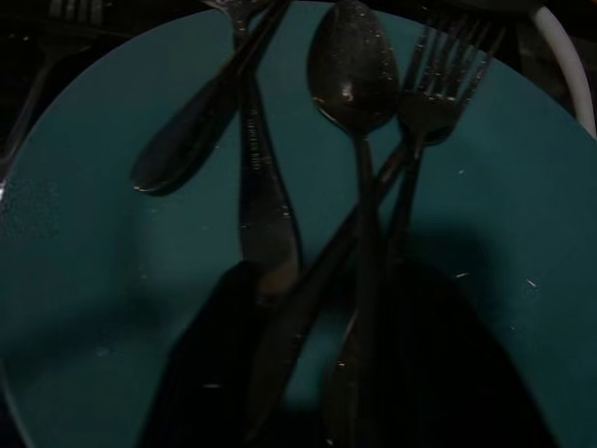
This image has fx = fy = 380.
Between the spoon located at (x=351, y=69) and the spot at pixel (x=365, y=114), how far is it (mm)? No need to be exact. 20 mm.
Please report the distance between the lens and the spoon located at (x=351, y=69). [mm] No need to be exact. 155 mm.
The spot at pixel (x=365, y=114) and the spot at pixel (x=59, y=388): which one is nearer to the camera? The spot at pixel (x=59, y=388).
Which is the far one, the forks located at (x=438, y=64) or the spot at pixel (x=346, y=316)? The forks located at (x=438, y=64).
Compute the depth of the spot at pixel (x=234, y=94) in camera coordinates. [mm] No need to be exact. 152 mm.
